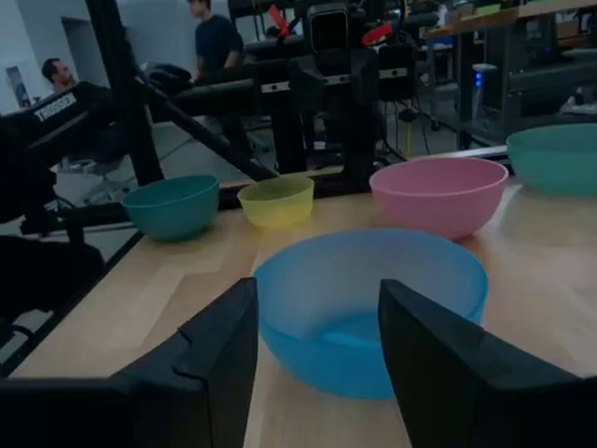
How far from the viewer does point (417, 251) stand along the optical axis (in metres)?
0.349

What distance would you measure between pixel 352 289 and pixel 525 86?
6.536ft

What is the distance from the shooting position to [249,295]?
93 millimetres

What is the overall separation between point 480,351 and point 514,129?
2288 millimetres

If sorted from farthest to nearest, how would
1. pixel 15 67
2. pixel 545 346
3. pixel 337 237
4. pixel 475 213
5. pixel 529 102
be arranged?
pixel 15 67 → pixel 529 102 → pixel 475 213 → pixel 337 237 → pixel 545 346

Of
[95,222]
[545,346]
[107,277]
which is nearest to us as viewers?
[545,346]

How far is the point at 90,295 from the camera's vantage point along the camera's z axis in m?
0.476

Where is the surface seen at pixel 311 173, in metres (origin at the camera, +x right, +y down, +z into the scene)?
(0.023, -0.098, 0.805)

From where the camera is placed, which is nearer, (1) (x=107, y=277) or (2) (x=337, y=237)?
(2) (x=337, y=237)

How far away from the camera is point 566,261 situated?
40.8cm

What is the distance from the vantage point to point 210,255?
538 millimetres

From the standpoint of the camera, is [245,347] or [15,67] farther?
[15,67]

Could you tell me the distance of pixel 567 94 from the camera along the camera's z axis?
2183mm

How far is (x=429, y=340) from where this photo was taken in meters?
0.076

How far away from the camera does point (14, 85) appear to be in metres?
3.687

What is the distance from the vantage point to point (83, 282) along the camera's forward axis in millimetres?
520

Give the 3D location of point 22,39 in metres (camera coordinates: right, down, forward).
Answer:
(-2.584, -1.723, 3.662)

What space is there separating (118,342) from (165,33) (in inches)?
181.29

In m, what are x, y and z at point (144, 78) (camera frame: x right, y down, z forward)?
(-0.242, -0.228, 0.631)

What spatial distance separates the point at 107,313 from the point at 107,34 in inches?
16.37

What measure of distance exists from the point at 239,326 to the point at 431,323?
3.7 cm

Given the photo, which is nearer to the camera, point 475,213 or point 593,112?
point 475,213

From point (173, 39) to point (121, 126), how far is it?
13.762 ft
